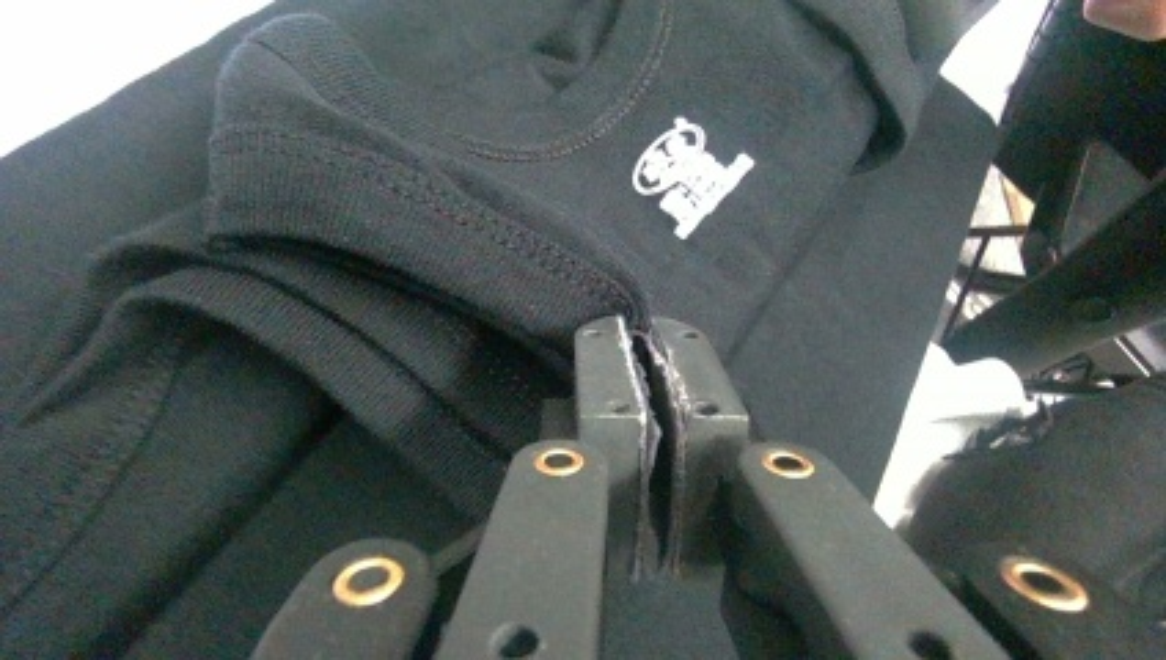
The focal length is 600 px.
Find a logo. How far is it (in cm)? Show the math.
Pixel: (688, 171)
Edge pixels: (657, 140), (720, 203)
Span in pixels = √((720 - 657)² + (203 - 140)²) = 89 px
Actual span ≈ 2.6 cm
Distance from the camera = focal length × actual span / span in pixels = 600 × 2.6 / 89 = 17.5 cm
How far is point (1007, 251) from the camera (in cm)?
123.1
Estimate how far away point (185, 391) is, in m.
0.110
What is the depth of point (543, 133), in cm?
14.8
